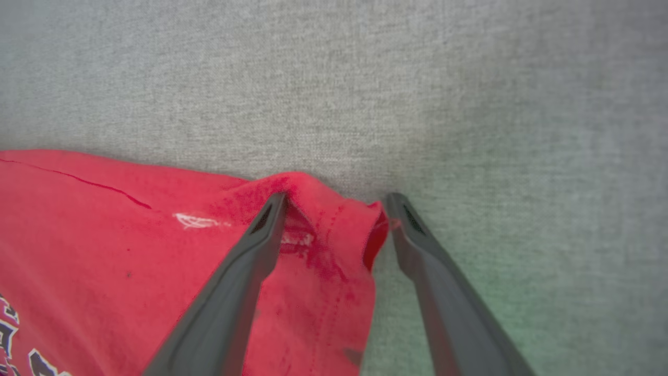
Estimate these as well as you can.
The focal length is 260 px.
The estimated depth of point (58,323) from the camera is 6 inches.
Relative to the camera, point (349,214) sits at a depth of 3 inches.
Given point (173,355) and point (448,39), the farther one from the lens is point (448,39).
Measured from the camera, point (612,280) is 3 inches away.
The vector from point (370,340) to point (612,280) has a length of 3 inches.
